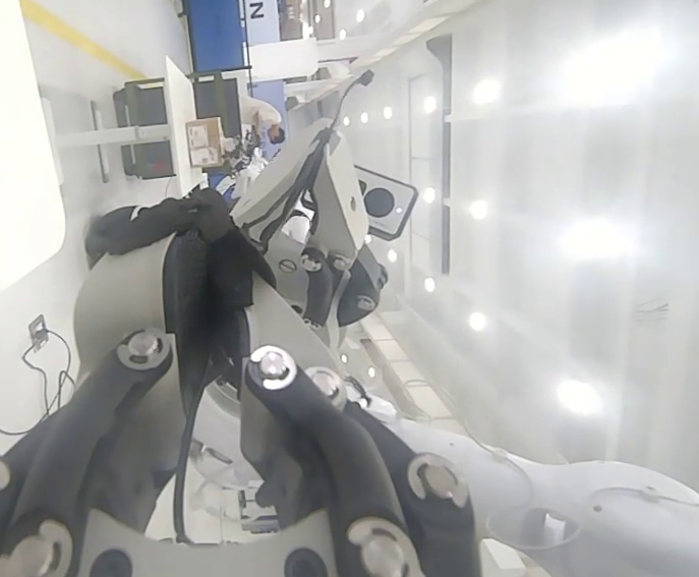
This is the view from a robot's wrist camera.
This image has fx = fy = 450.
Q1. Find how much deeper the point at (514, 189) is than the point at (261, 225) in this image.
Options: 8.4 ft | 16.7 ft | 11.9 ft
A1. 16.7 ft

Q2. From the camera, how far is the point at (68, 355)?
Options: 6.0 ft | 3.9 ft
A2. 6.0 ft

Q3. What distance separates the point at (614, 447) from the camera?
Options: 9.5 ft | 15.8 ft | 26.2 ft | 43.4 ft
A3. 15.8 ft

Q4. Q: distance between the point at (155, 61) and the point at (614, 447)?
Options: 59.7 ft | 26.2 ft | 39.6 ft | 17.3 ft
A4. 17.3 ft

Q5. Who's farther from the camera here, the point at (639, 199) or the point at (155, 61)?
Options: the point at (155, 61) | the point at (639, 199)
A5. the point at (639, 199)

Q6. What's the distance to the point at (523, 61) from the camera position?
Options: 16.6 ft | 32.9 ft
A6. 16.6 ft

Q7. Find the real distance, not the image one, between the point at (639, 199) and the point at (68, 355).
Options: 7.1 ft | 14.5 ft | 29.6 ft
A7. 14.5 ft

